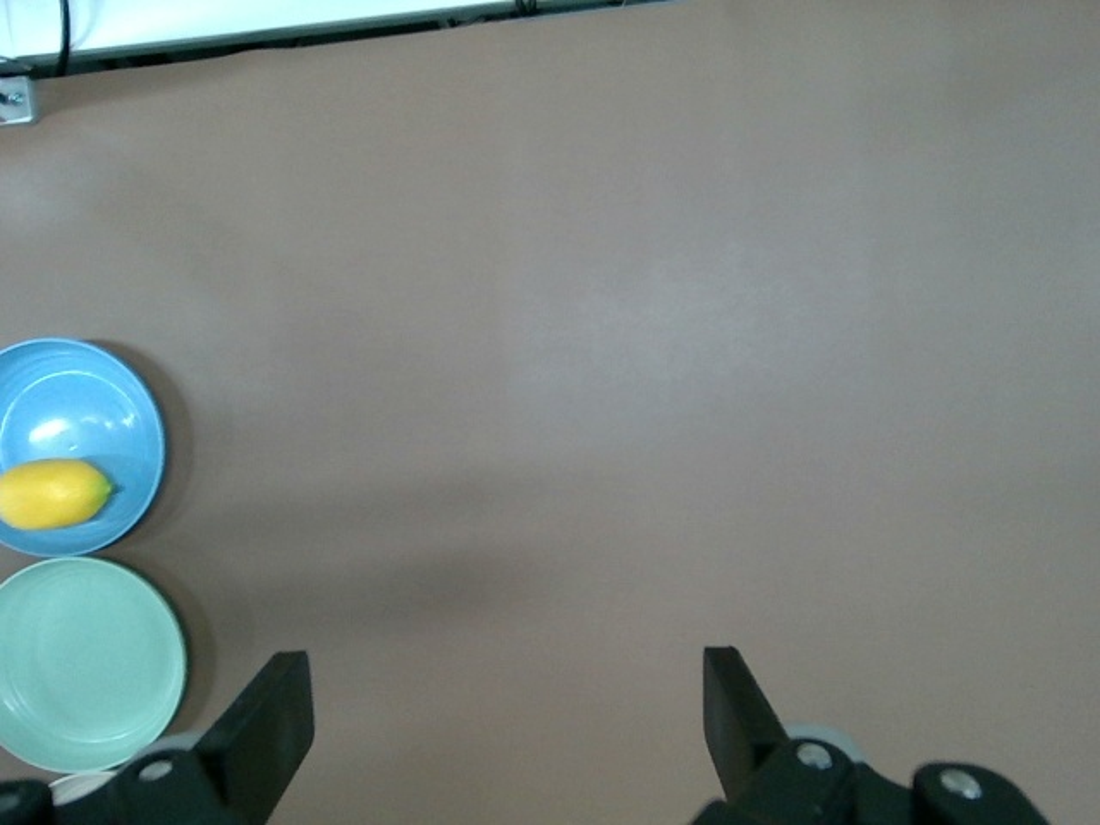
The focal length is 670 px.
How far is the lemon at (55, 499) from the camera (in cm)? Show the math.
Physical size ≈ 5.8 cm
Edge pixels: (55, 459), (55, 526)
Size in pixels = 526 − 459 = 67 px
Depth = focal length × physical size / size in pixels = 670 × 5.8 / 67 = 58.0 cm
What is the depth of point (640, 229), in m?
0.597
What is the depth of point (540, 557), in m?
0.608
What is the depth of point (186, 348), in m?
0.611
